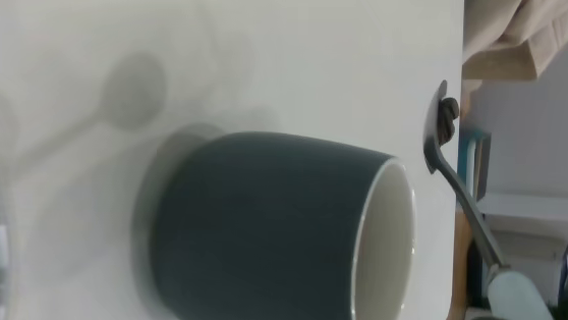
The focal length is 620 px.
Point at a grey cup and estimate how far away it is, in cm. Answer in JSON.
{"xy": [277, 245], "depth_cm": 23.1}
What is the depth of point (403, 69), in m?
0.557
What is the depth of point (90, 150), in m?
0.226
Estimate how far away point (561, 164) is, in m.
2.260
